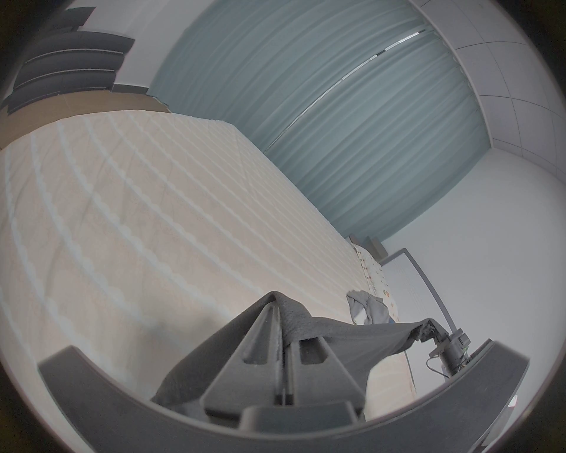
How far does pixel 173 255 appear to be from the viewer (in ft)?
0.69

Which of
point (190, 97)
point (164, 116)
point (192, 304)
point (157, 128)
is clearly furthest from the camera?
point (190, 97)

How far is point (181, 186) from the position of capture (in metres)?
0.31

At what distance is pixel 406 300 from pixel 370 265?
0.49 m

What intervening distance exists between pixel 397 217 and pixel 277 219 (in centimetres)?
165.8

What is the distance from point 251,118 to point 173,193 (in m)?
1.25

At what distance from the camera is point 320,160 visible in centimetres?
131.0

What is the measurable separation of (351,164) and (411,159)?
66.0 cm

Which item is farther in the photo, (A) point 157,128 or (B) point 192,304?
(A) point 157,128

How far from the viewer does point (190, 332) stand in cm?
16.3

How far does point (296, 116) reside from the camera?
1132 millimetres

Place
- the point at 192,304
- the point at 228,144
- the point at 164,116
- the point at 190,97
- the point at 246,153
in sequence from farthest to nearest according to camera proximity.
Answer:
the point at 190,97 → the point at 246,153 → the point at 228,144 → the point at 164,116 → the point at 192,304

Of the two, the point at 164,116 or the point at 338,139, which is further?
the point at 338,139

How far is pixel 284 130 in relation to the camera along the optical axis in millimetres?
1203

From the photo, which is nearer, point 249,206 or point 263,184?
point 249,206

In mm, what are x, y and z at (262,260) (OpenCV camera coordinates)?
(-48, 84, 370)

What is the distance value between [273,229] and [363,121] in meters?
1.32

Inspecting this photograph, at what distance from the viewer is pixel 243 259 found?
0.33 metres

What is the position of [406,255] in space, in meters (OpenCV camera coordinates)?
(1.300, 0.309, 1.307)

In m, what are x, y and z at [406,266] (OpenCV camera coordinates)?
(1.236, 0.406, 1.233)

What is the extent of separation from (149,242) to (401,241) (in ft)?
6.72

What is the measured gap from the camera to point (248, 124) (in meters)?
1.20

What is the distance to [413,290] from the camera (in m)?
1.03
